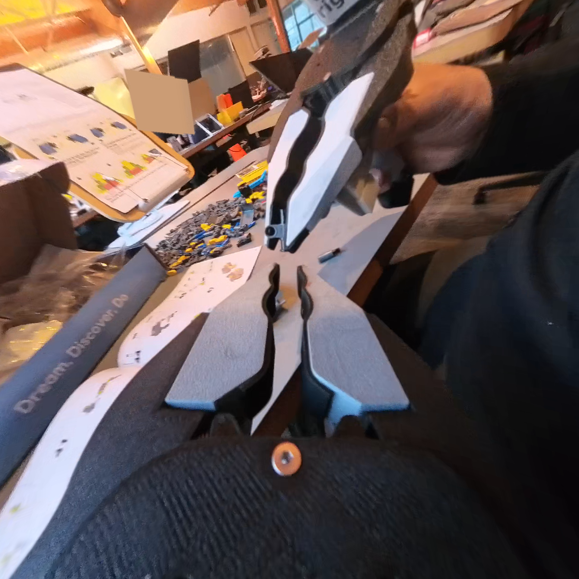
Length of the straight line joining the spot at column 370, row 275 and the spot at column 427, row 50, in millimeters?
about 608 millimeters

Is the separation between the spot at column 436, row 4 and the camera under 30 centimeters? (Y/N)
N

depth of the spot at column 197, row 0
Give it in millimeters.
about 4859 millimeters

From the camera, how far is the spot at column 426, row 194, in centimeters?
about 29.2 centimeters

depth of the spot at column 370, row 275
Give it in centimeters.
about 23.3 centimeters

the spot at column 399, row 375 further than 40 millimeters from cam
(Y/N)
Y

